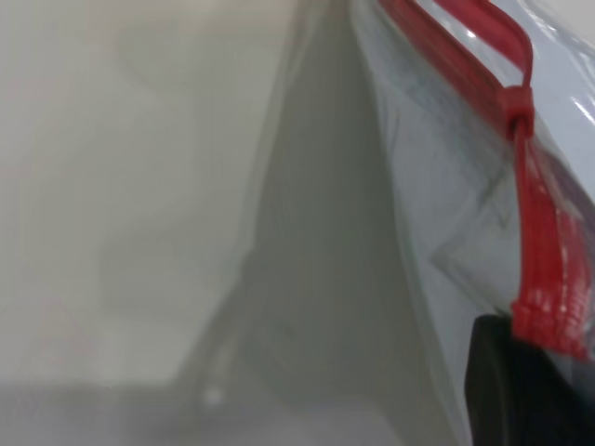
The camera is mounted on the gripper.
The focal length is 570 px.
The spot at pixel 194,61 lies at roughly 9.8 inches from the camera.
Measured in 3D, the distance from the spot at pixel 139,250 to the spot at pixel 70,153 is 1.8 inches.
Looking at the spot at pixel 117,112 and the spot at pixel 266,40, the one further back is the spot at pixel 266,40.
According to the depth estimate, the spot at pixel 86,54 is 9.2 inches from the camera.
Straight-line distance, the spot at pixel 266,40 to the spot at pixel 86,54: 3.1 inches.
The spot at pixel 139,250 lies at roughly 8.4 inches from the camera.
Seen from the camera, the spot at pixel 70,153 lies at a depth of 8.6 inches.
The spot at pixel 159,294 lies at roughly 8.3 inches from the camera.
